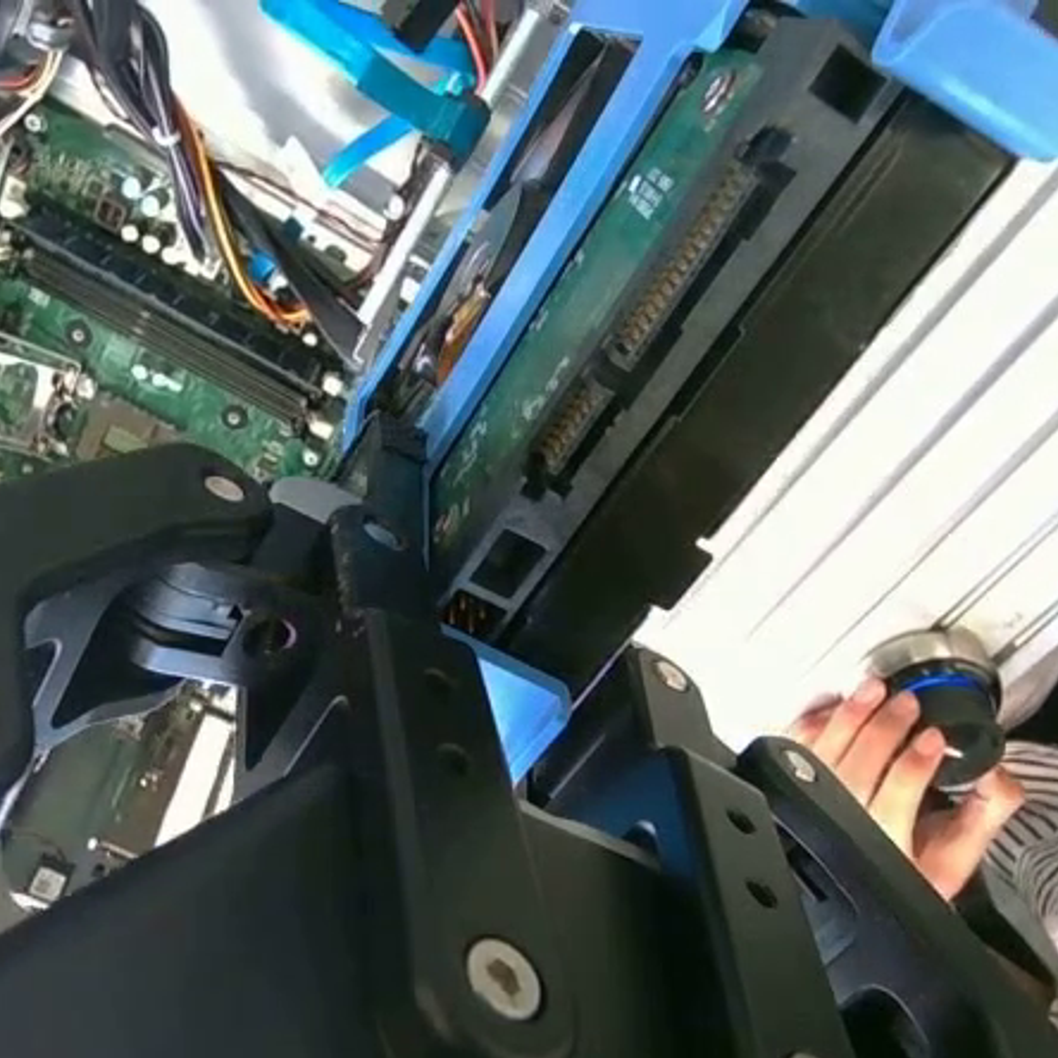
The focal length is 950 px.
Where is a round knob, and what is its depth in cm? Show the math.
Location: (940, 685)
Endpoints: (911, 633), (991, 768)
Apparent size = sqrt((991 - 911)**2 + (768 - 633)**2) = 157 px
True size ~ 7.4 cm
Depth = focal length * true size / apparent size = 950 * 7.4 / 157 = 44.8 cm
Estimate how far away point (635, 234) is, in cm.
11.4
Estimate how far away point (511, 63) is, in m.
0.230
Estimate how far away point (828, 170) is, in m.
0.096
